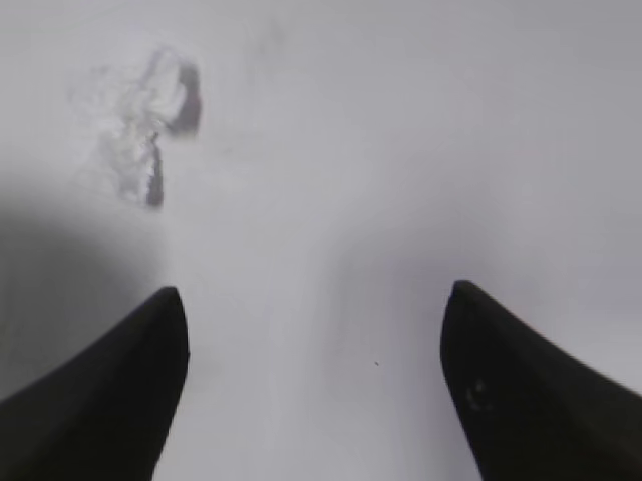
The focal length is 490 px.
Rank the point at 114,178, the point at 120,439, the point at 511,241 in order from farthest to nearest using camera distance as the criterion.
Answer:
1. the point at 511,241
2. the point at 114,178
3. the point at 120,439

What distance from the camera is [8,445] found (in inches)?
2.46

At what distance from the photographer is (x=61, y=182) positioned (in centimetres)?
32.0

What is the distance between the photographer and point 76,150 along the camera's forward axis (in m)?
0.32

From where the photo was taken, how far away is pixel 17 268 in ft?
1.05

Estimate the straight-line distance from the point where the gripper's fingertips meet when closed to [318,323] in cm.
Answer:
22.4

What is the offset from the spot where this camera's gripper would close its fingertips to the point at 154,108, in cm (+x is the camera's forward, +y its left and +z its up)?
(16.5, 9.6, 9.1)

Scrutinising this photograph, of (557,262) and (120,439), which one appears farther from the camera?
(557,262)

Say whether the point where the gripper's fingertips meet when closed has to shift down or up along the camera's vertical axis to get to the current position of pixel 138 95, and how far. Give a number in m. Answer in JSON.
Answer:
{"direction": "up", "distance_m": 0.098}

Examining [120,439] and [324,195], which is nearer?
[120,439]

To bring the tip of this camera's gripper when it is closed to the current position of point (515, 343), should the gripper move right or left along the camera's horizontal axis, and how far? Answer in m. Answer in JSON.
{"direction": "right", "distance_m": 0.036}

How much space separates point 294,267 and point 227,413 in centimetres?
11.1

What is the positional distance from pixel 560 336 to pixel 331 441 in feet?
0.59

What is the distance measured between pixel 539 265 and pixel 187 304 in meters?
0.25

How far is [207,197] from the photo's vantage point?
1.078 feet

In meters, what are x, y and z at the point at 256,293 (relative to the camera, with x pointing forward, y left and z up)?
(0.335, 0.046, -0.048)

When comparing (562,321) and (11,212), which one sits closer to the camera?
(11,212)

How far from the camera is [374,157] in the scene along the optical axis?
0.34 m

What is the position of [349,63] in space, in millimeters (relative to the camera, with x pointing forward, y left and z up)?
(330, -18, 106)

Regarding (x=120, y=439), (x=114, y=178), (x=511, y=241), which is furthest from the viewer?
(x=511, y=241)

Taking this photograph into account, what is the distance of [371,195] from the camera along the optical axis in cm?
33.8

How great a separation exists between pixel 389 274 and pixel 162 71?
195 mm

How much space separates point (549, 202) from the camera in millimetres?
348

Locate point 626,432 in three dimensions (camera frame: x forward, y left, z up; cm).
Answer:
(6.3, -3.9, -2.7)

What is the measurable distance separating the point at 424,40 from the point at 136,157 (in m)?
0.20

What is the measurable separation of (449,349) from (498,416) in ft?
0.08

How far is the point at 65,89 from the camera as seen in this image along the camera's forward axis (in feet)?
1.04
